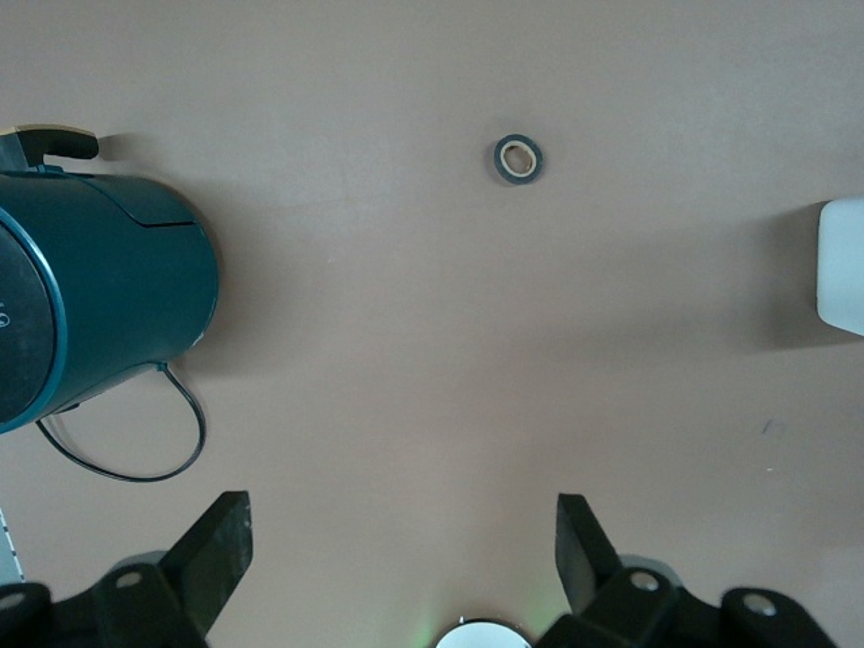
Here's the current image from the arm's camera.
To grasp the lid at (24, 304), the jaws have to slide left.
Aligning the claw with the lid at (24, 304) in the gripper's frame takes 30.1 centimetres to the left and 6.1 centimetres up.
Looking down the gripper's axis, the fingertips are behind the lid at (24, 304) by 23.3 centimetres.
